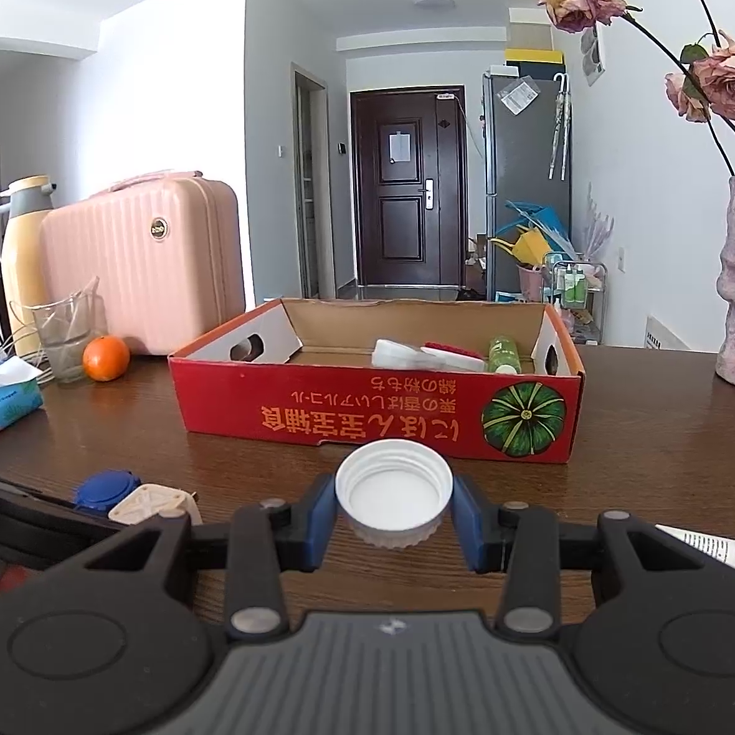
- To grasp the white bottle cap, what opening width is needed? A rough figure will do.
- Something like 3 cm.
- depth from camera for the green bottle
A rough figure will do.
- About 46 cm.
